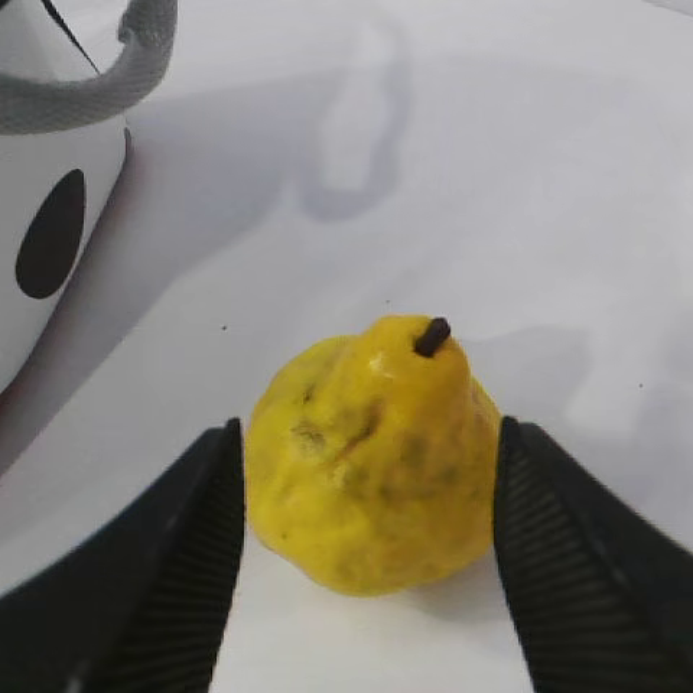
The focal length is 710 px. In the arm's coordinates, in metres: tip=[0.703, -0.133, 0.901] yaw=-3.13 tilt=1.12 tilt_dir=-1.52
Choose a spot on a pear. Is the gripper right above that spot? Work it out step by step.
Pear: at (373, 455)
Spot straight below the gripper: (380, 576)
Error right in the image ≈ 0.000 m
Error up in the image ≈ 0.018 m
Image right, in the arm's axes = (cos(yaw), sin(yaw)) = (cos(-3.13), sin(-3.13)) = (-1.000, -0.012)
Image up, in the arm's axes = (-sin(yaw), cos(yaw)) = (0.012, -1.000)
Move = error right * image right + error up * image up = 0.000 * (-1.000, -0.012) + 0.018 * (0.012, -1.000) = (0.000, -0.018) m
Goal = tip + move = (0.703, -0.133) + (0.000, -0.018) = (0.703, -0.151) m
Distance to move = sqrt(0.000^2 + (-0.018)^2) = 0.018 m
Lined up (within 0.02 m)? 0.018 < 0.02, so yes
